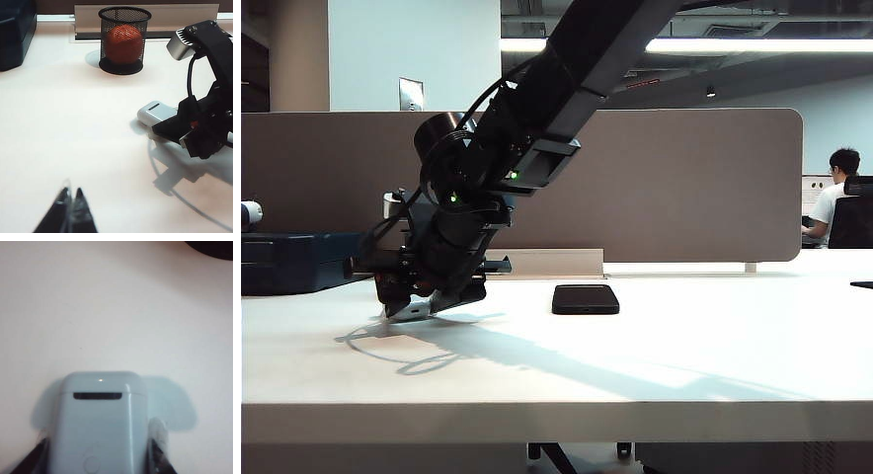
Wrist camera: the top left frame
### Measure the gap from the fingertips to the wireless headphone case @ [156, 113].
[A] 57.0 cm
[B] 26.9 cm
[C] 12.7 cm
[B]

